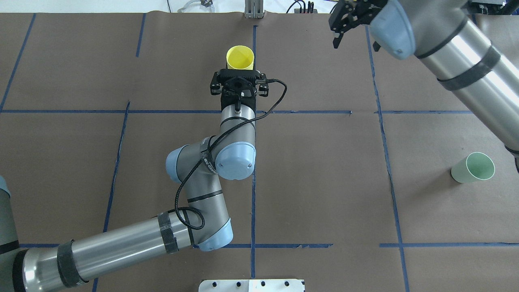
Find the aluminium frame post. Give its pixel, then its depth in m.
(254, 9), 0.992 m
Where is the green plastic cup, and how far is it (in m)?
(478, 166), 0.800 m
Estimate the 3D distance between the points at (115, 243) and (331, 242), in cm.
52.1
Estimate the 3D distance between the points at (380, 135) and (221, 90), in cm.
51.1
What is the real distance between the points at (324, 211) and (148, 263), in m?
0.487
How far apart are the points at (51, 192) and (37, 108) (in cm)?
29.1
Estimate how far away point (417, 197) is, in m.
0.803
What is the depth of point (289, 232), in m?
0.767
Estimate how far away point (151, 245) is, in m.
0.527
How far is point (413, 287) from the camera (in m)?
0.726
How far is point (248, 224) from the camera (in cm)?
77.6
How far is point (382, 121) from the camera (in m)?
0.890
